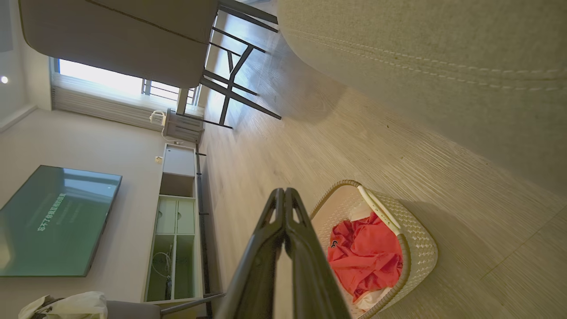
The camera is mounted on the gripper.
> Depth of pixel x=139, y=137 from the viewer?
About 125.1 inches.
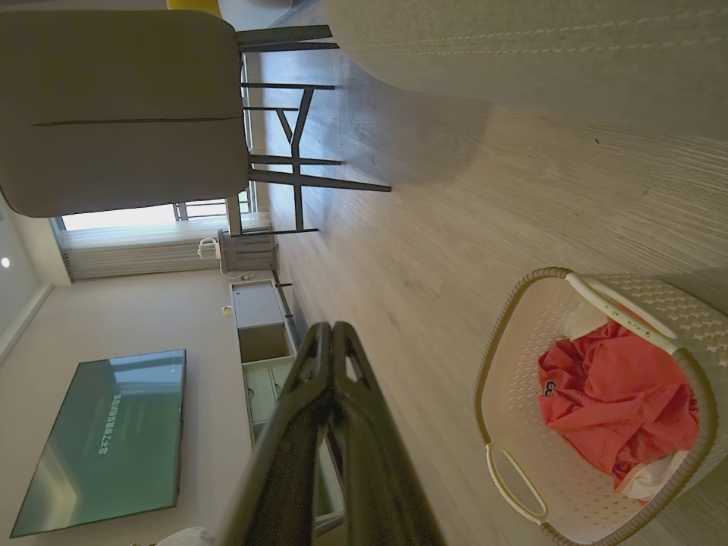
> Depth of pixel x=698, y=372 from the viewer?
About 11.5 inches.
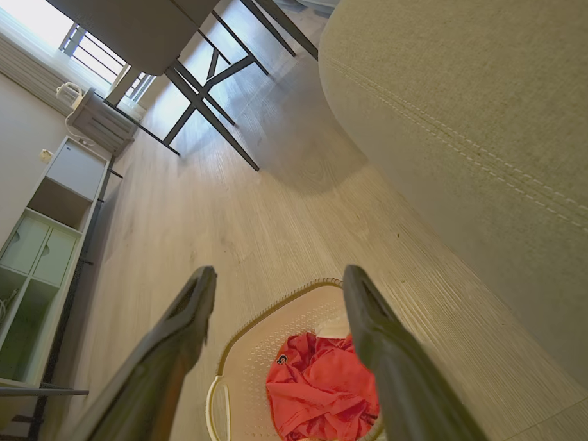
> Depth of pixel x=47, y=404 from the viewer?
About 56.9 inches.
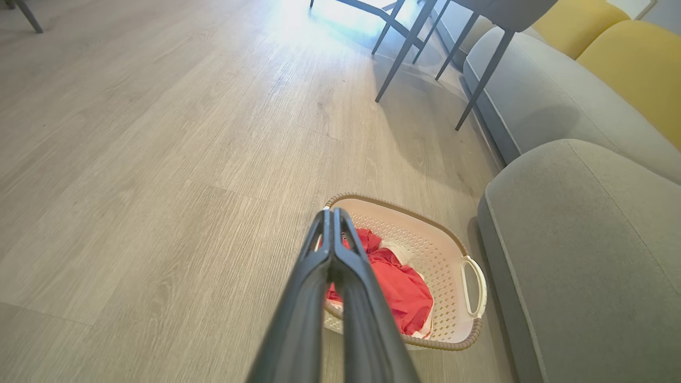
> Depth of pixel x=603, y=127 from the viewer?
About 29.2 inches.
